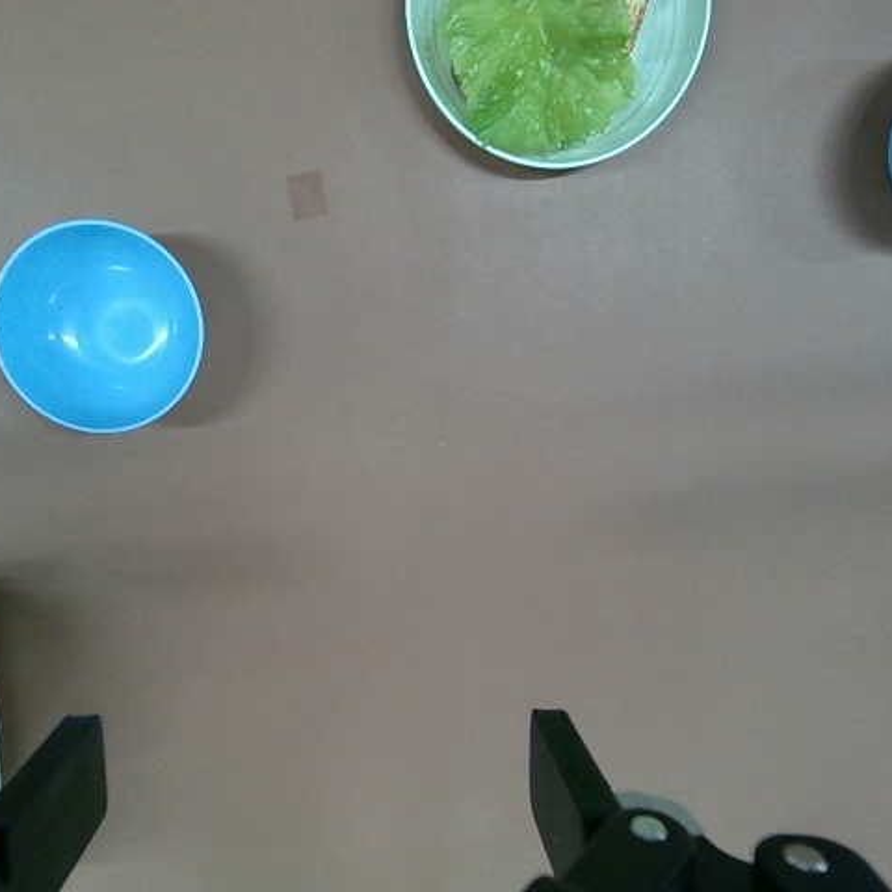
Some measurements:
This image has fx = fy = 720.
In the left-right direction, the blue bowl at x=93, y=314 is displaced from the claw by 18 centimeters to the left.
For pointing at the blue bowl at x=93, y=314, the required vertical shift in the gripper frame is up.
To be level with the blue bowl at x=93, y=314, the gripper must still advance 34 centimeters.
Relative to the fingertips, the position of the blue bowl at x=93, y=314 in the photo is higher.
